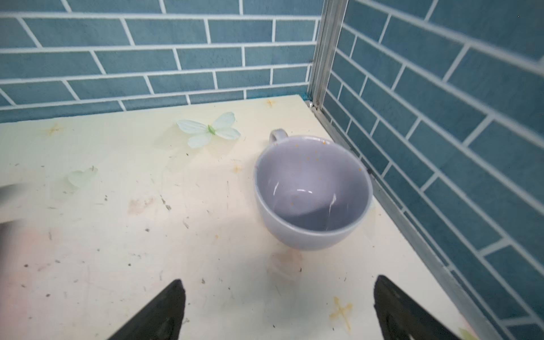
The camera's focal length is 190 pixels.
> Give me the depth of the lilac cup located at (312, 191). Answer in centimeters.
26.1 centimetres.
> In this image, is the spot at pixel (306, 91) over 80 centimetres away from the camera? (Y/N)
N.
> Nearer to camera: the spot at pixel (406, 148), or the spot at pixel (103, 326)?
The spot at pixel (103, 326).
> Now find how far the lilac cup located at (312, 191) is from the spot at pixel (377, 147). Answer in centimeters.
17.8 centimetres.
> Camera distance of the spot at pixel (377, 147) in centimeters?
35.2 centimetres.
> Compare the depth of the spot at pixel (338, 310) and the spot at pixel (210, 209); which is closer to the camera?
The spot at pixel (338, 310).
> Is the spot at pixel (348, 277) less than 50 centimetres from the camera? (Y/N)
Y.
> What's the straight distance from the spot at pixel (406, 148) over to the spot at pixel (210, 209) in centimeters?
29.9 centimetres.
